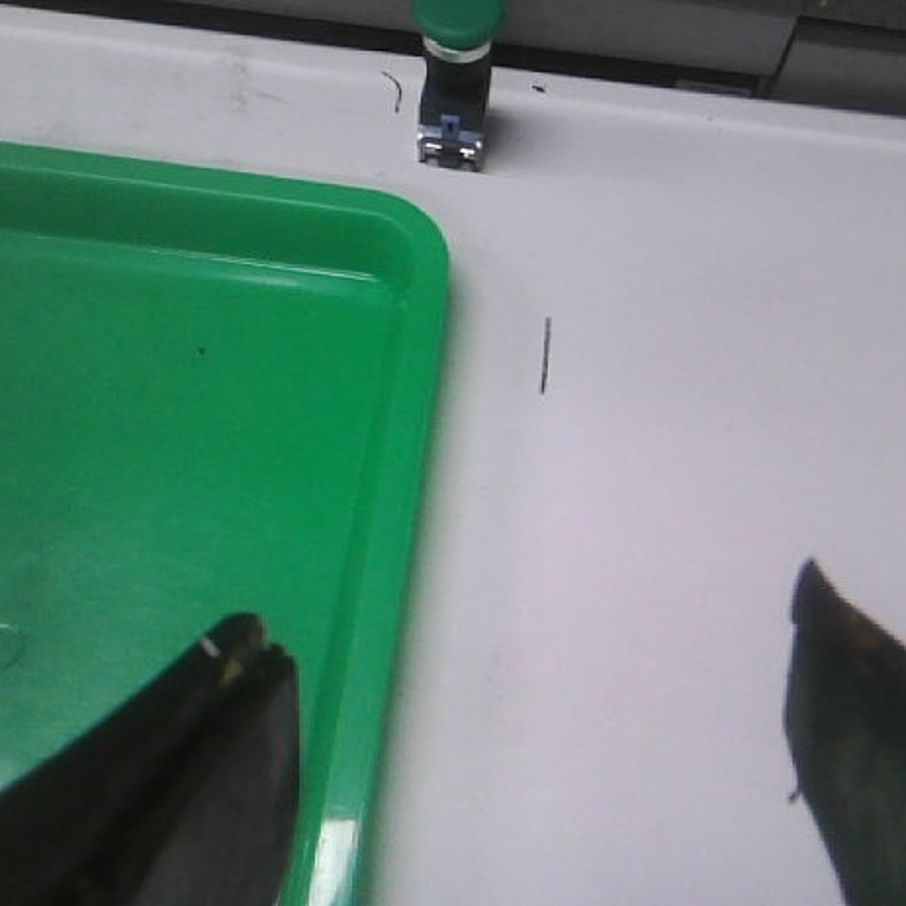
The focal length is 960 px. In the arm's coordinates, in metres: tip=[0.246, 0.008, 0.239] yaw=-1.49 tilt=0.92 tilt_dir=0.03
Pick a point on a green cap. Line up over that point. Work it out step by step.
Green cap: pixel (458, 10)
Spot straight below the gripper: (495, 889)
Error right in the picture ≈ -0.017 m
Error up in the picture ≈ 0.308 m
Picture right, in the arm's axes = (cos(yaw), sin(yaw)) = (cos(-1.49), sin(-1.49)) = (0.081, -0.997)
Picture up, in the arm's axes = (-sin(yaw), cos(yaw)) = (0.997, 0.081)
Move = error right × picture right + error up × picture up = -0.017 × (0.081, -0.997) + 0.308 × (0.997, 0.081) = (0.306, 0.042) m
Goal = tip + move = (0.246, 0.008) + (0.306, 0.042) = (0.552, 0.050) m
Length of the move = √(0.306² + 0.042²) = 0.309 m
Already lined up (within 0.02 m)? 0.309 ≥ 0.02, so no
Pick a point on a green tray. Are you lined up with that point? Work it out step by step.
Green tray: pixel (167, 366)
Spot straight below the gripper: (495, 889)
Error right in the picture ≈ -0.130 m
Error up in the picture ≈ 0.183 m
Picture right, in the arm's axes = (cos(yaw), sin(yaw)) = (cos(-1.49), sin(-1.49)) = (0.081, -0.997)
Picture up, in the arm's axes = (-sin(yaw), cos(yaw)) = (0.997, 0.081)
Move = error right × picture right + error up × picture up = -0.130 × (0.081, -0.997) + 0.183 × (0.997, 0.081) = (0.172, 0.144) m
Goal = tip + move = (0.246, 0.008) + (0.172, 0.144) = (0.418, 0.152) m
Length of the move = √(0.172² + 0.144²) = 0.224 m
Lined up (within 0.02 m)? 0.224 ≥ 0.02, so no
